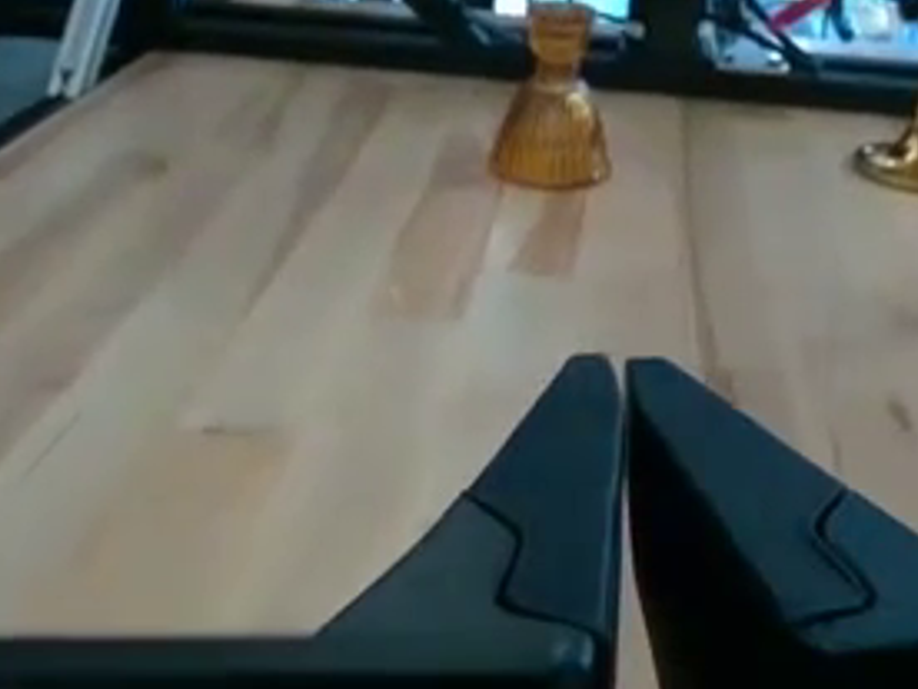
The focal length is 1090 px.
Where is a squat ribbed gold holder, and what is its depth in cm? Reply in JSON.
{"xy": [550, 148], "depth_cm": 58.6}
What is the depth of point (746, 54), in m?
0.759
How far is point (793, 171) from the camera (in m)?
0.629
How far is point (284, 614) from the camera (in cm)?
30.1
